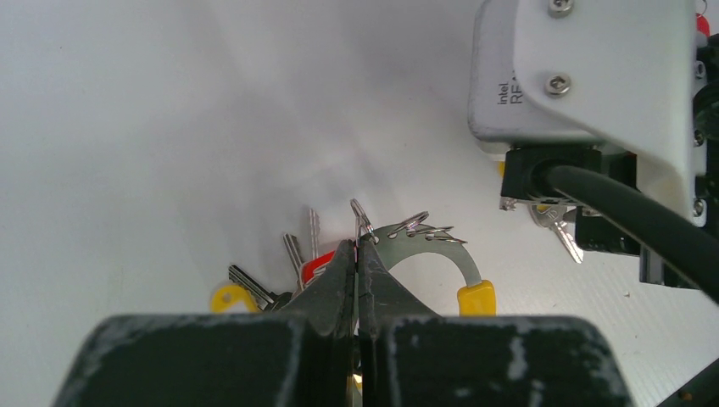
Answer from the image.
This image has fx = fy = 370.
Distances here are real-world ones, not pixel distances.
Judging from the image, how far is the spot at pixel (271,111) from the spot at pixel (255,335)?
21.7 cm.
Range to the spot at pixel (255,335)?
3.3 cm.
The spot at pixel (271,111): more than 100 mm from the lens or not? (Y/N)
Y.
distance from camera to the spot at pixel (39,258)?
19.7 cm.
